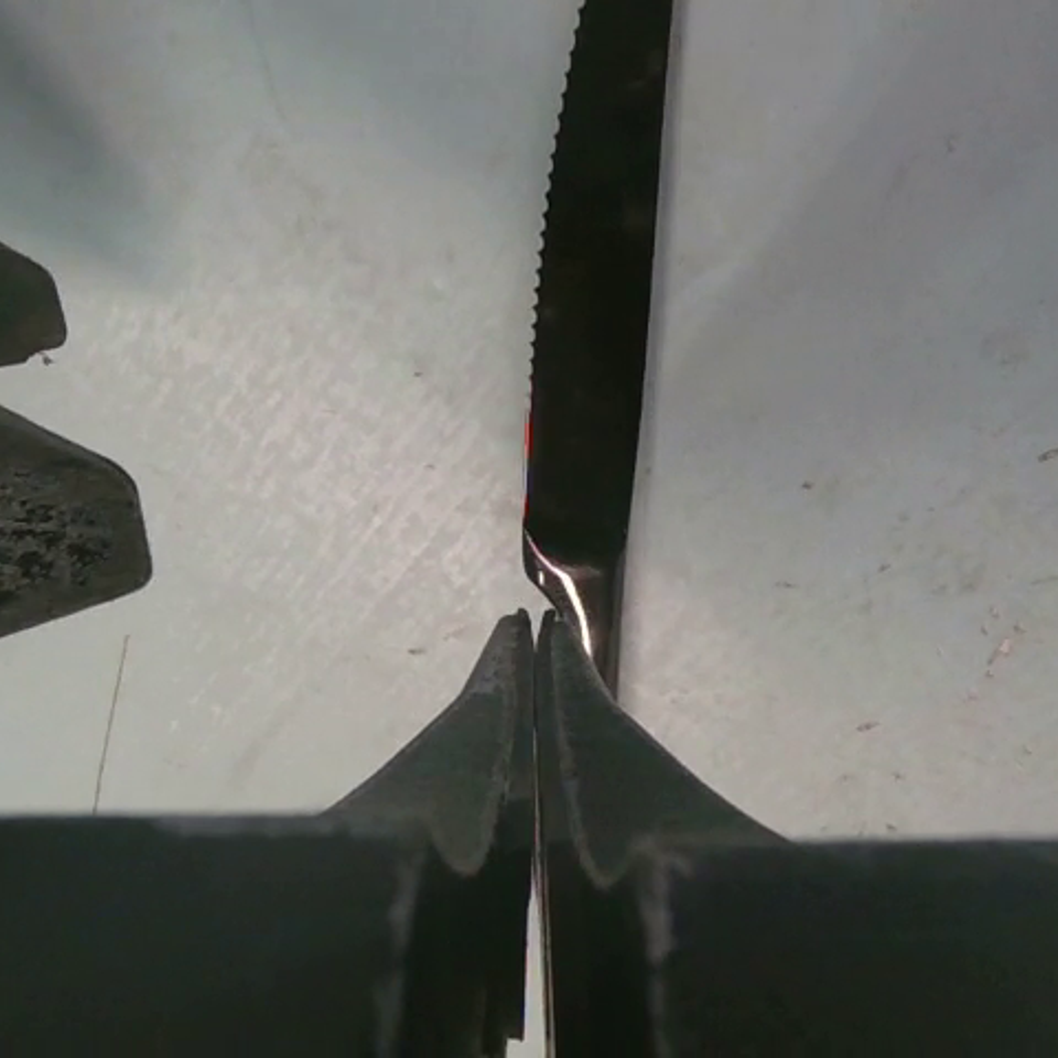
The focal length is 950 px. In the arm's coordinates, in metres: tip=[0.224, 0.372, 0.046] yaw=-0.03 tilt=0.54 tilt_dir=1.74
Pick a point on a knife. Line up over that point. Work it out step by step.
Knife: pixel (605, 159)
Spot straight below the gripper: (556, 558)
Offset right in the picture ≈ 0.007 m
Offset up in the picture ≈ 0.070 m
Picture right, in the arm's axes = (cos(yaw), sin(yaw)) = (cos(-0.03), sin(-0.03)) = (1.000, -0.030)
Picture up, in the arm's axes = (-sin(yaw), cos(yaw)) = (0.030, 1.000)
Move = offset right * picture right + offset up * picture up = 0.007 * (1.000, -0.030) + 0.070 * (0.030, 1.000) = (0.009, 0.070) m
Target = tip + move = (0.224, 0.372) + (0.009, 0.070) = (0.233, 0.442) m
Length of the move = sqrt(0.009^2 + 0.070^2) = 0.071 m
Already lined up (within 0.02 m)? 0.071 >= 0.02, so no
